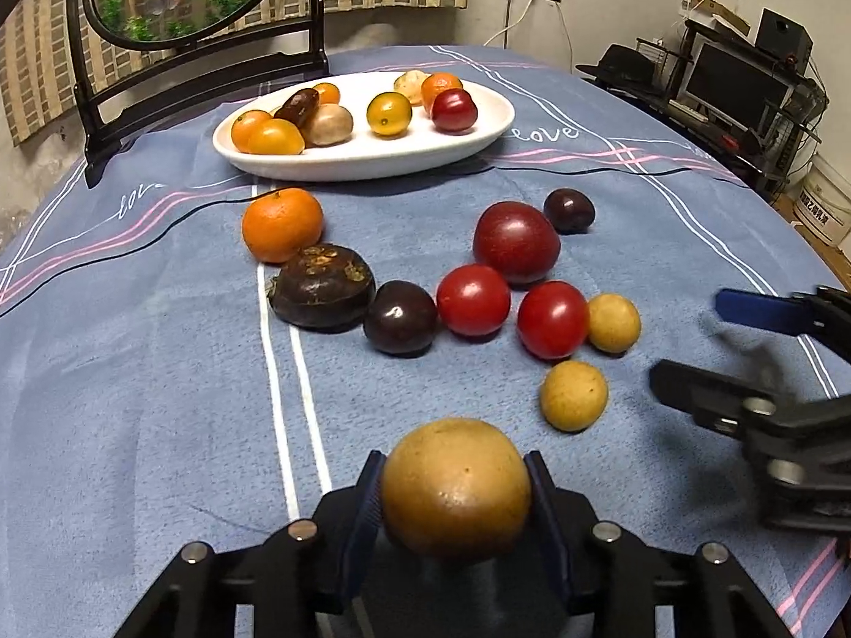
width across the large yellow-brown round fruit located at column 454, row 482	0.042 meters.
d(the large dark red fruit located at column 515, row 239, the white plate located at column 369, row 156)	0.102 meters.
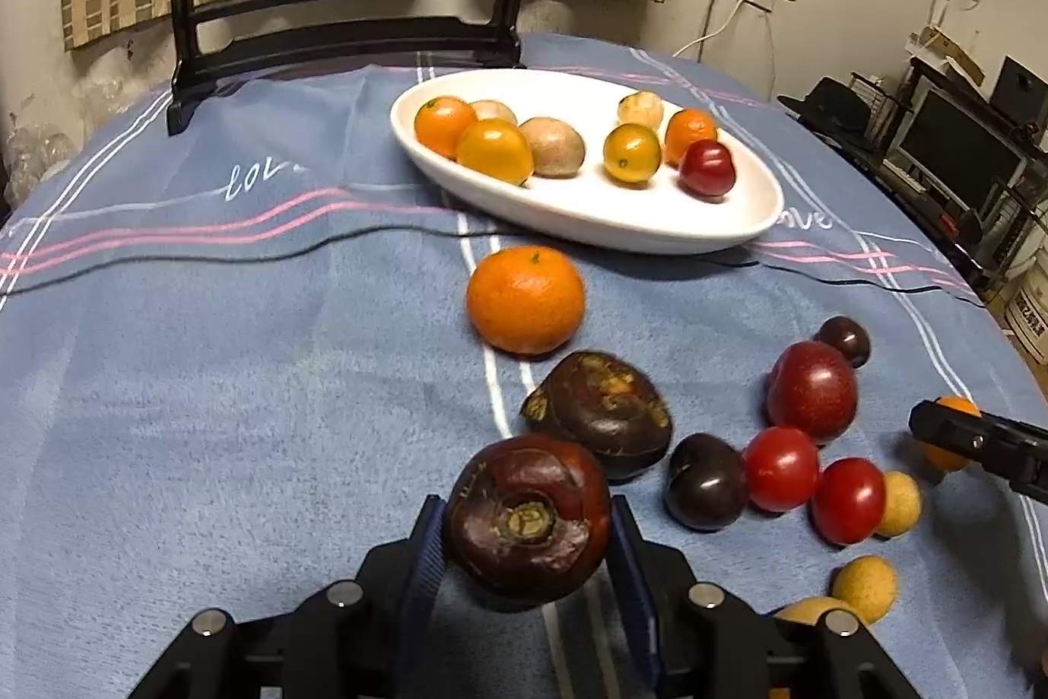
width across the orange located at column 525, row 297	0.043 meters.
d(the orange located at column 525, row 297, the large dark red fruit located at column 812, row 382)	0.111 meters.
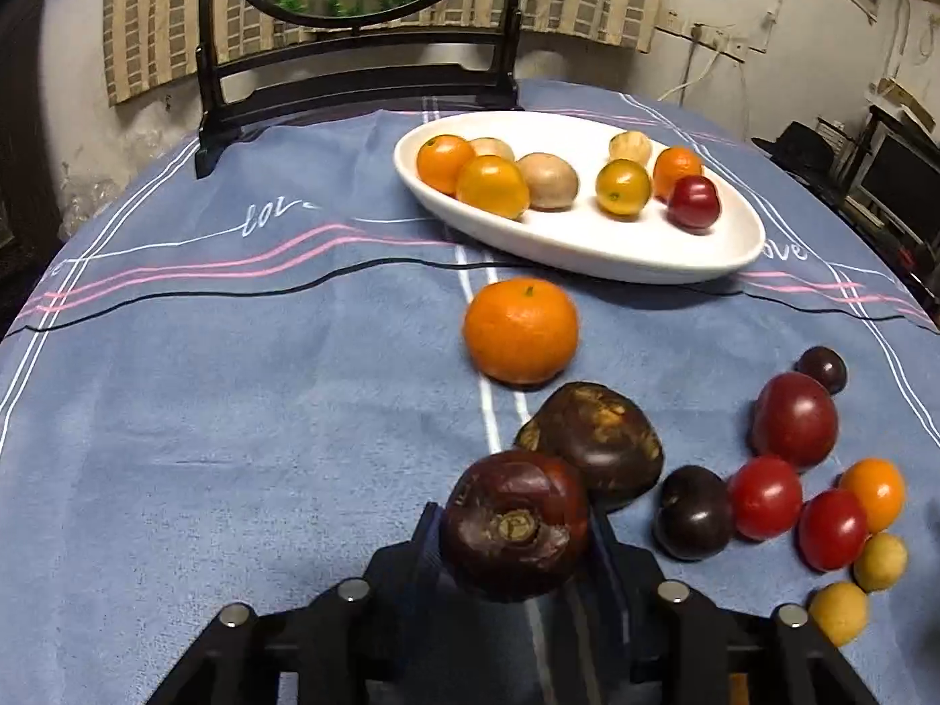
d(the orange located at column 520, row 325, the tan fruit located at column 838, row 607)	0.153 meters.
